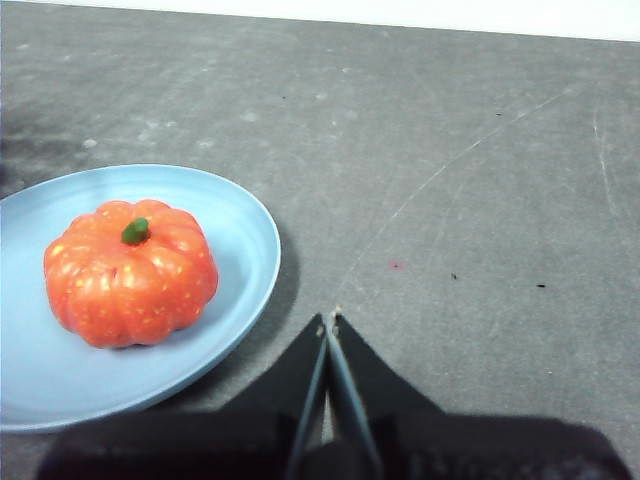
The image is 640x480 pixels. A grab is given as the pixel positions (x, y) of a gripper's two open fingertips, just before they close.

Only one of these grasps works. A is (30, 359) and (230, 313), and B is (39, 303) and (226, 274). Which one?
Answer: B

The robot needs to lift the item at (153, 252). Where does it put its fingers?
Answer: [[36, 308], [218, 246]]

